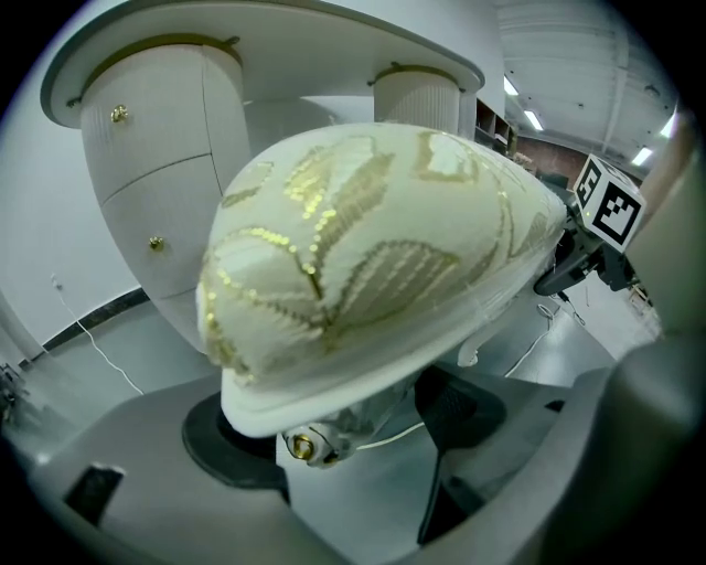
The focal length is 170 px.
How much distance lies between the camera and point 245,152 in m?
0.461

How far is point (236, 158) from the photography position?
1.508 ft
